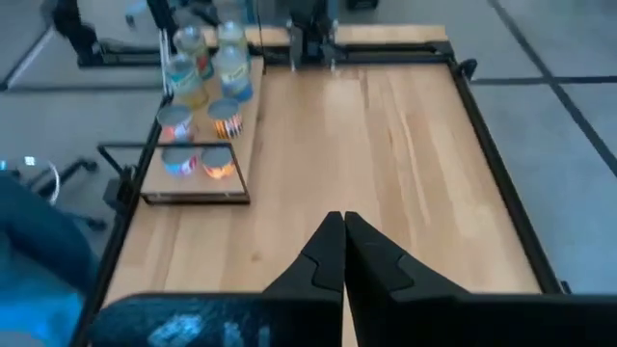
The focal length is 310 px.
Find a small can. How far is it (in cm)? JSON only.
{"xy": [224, 109], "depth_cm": 62.8}
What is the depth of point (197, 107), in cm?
69.9
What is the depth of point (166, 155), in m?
0.586
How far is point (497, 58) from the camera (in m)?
2.236
